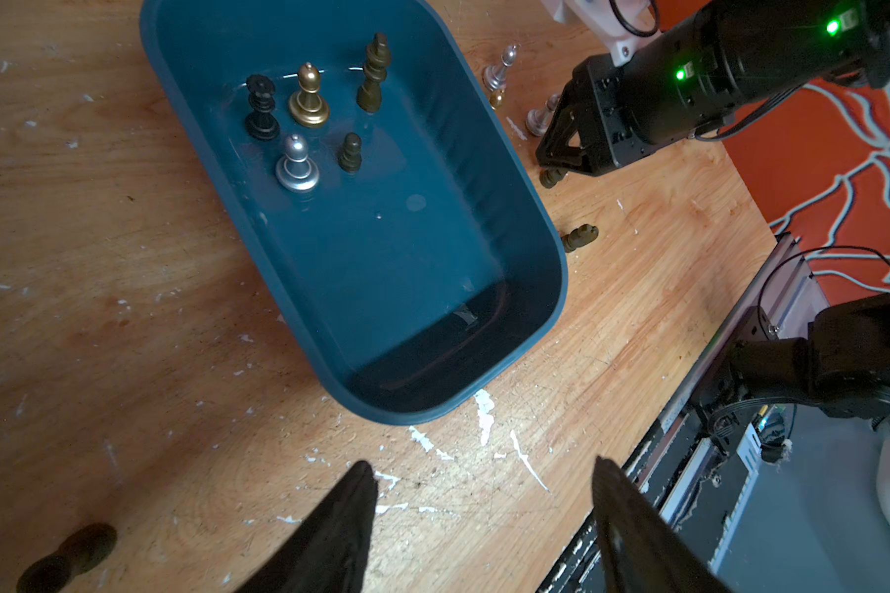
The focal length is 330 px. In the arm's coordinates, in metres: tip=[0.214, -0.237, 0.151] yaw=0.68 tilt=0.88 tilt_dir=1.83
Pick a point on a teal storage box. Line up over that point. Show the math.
Teal storage box: pixel (411, 267)
Where the gripper would land: (384, 435)
Error right in the image ≈ 0.009 m
Error up in the image ≈ 0.107 m
Image right, in the arm's axes = (cos(yaw), sin(yaw)) = (cos(0.68), sin(0.68)) = (0.778, 0.629)
Image up, in the arm's axes = (-sin(yaw), cos(yaw)) = (-0.629, 0.778)
Move = error right × image right + error up × image up = 0.009 × (0.778, 0.629) + 0.107 × (-0.629, 0.778) = (-0.060, 0.089) m
Target = tip + move = (0.214, -0.237) + (-0.060, 0.089) = (0.154, -0.148) m
Distance to move = √((-0.060)² + 0.089²) = 0.107 m
Lined up before the move (within 0.02 m)? 0.107 ≥ 0.02, so no
